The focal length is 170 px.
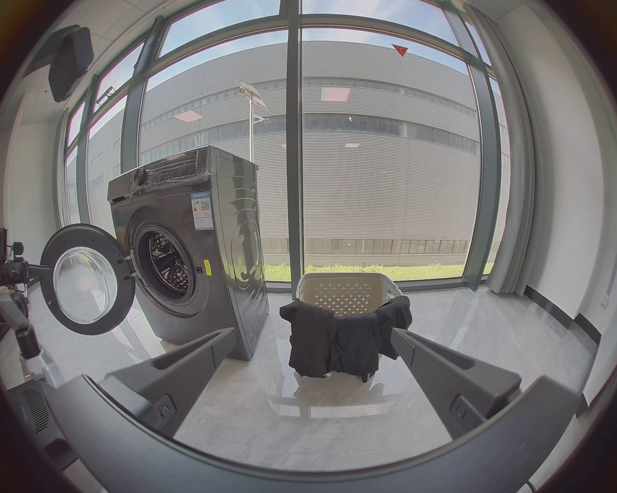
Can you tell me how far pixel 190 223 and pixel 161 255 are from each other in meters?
0.486

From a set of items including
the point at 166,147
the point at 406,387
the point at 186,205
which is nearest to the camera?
the point at 186,205

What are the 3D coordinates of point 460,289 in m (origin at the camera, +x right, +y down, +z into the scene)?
(1.293, 0.364, 1.098)

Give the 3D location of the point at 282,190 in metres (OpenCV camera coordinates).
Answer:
(-0.167, -0.356, 1.019)

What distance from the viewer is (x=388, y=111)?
0.828 metres

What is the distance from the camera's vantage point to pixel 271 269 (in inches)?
47.35

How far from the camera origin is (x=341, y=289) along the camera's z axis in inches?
29.42

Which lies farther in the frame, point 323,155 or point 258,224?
point 323,155

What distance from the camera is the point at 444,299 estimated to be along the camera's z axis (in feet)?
3.288

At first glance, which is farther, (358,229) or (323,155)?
(358,229)

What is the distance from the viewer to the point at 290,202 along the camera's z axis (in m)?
0.912

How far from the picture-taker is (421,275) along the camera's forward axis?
1.191 meters

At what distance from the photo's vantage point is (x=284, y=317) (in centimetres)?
52.9

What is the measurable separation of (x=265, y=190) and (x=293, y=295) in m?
0.717

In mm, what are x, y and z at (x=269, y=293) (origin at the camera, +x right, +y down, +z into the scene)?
(-291, 345, 1190)

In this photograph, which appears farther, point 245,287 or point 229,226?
point 245,287

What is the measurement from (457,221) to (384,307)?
3.731 feet

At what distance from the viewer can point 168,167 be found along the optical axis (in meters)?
0.383

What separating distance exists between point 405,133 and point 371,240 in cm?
77.1

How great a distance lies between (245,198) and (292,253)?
1.540 ft

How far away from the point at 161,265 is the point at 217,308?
0.420m

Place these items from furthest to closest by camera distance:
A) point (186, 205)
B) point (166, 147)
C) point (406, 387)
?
point (166, 147)
point (406, 387)
point (186, 205)

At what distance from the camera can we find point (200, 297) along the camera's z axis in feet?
1.726
